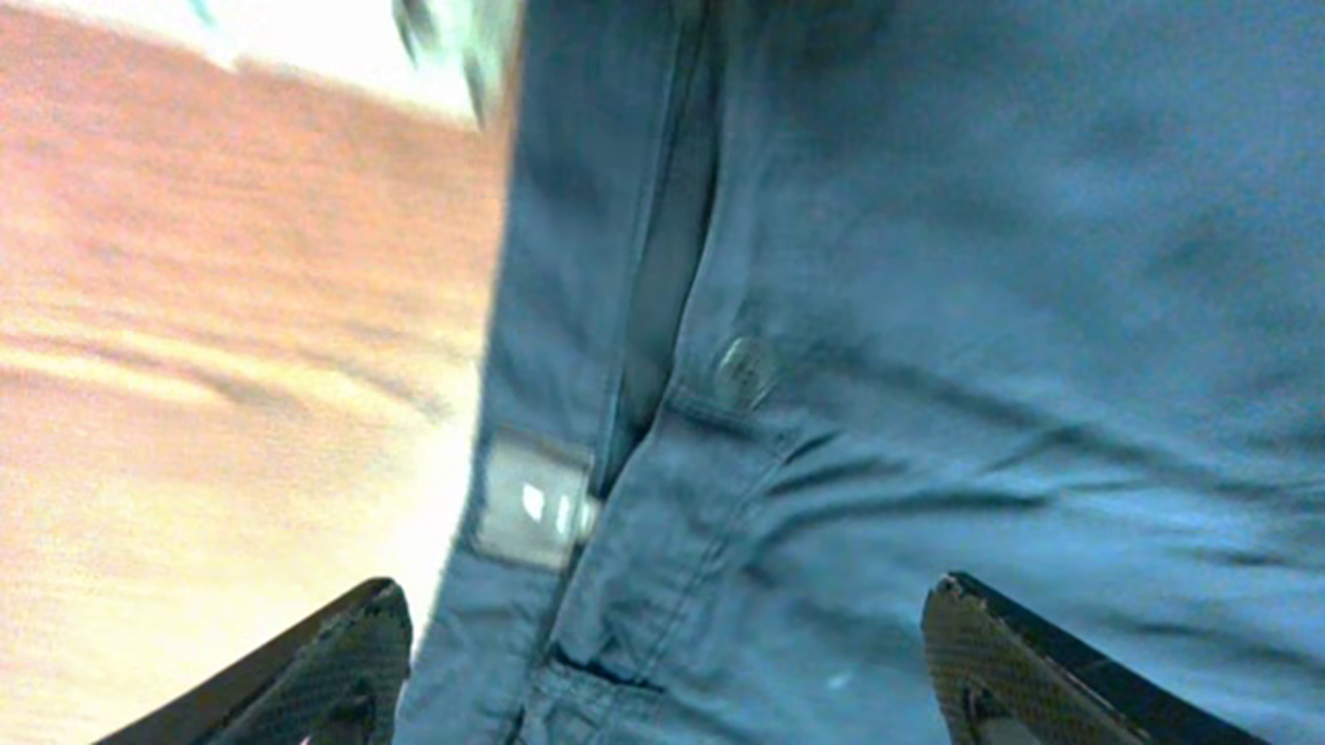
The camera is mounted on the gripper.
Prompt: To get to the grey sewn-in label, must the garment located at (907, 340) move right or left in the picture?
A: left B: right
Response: A: left

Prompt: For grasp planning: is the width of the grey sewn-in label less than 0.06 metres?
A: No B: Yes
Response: B: Yes

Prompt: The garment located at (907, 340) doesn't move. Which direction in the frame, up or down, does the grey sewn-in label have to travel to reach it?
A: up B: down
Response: A: up

